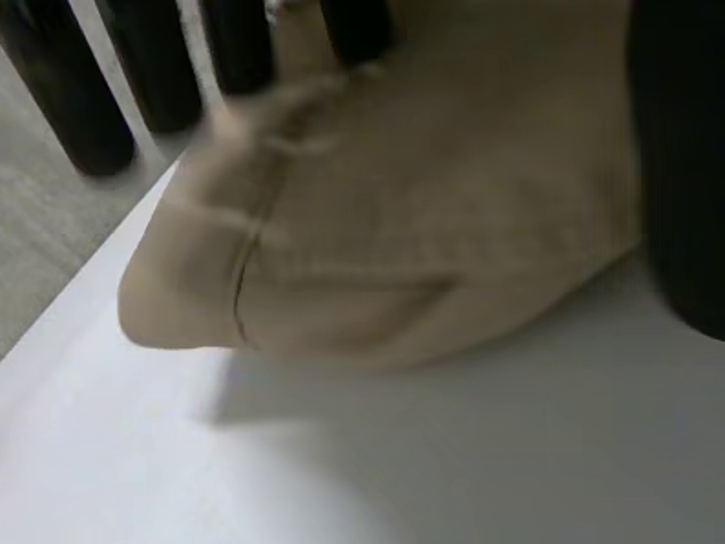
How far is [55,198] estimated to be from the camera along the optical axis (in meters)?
0.540

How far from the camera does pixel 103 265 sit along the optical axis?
0.498 m

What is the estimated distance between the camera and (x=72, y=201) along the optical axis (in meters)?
0.546

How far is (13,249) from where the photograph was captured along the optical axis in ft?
1.716
